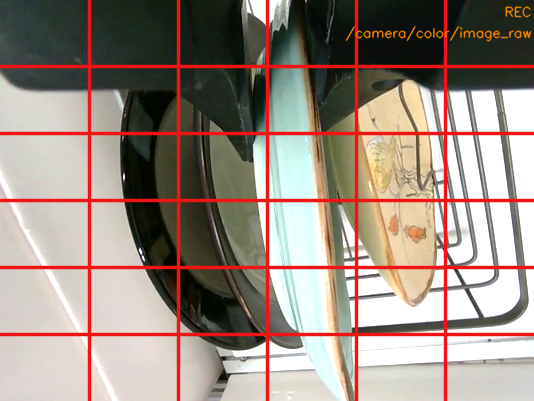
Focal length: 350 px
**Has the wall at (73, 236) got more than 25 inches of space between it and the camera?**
nope

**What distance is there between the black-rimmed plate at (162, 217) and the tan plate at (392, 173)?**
approximately 6.0 inches

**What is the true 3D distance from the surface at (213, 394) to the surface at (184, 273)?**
approximately 14.4 inches

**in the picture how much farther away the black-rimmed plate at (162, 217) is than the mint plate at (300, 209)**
approximately 3.8 inches

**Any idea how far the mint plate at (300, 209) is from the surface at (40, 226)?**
approximately 12.4 inches

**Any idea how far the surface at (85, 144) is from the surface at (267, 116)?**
approximately 13.7 inches

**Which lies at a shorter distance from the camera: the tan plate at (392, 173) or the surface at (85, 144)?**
the tan plate at (392, 173)

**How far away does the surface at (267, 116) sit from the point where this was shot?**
approximately 4.2 inches

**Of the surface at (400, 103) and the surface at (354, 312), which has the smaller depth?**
the surface at (400, 103)

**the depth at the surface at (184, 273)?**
approximately 7.8 inches

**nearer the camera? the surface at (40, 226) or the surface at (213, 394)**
the surface at (40, 226)

